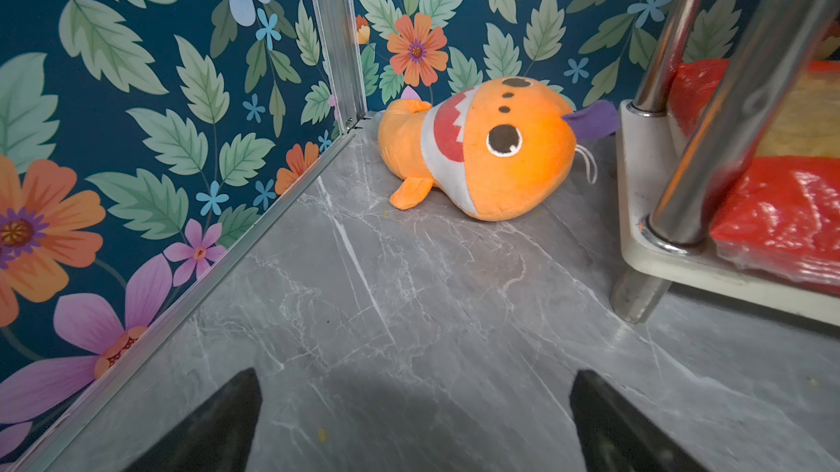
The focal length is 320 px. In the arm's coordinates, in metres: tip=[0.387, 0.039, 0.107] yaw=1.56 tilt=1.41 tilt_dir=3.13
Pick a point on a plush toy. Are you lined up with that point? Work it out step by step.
Plush toy: pixel (489, 146)
Going straight down, the gripper lands: below the image
Gap right in the image ≈ 0.054 m
Gap up in the image ≈ 0.162 m
Image right, in the arm's axes = (cos(yaw), sin(yaw)) = (cos(1.56), sin(1.56)) = (0.011, 1.000)
Image up, in the arm's axes = (-sin(yaw), cos(yaw)) = (-1.000, 0.011)
Move = gap right × image right + gap up × image up = 0.054 × (0.011, 1.000) + 0.162 × (-1.000, 0.011) = (-0.161, 0.056) m
New position = tip + move = (0.387, 0.039) + (-0.161, 0.056) = (0.226, 0.095) m
Distance to move = √((-0.161)² + 0.056²) = 0.170 m
Lined up (within 0.02 m)? 0.170 ≥ 0.02, so no
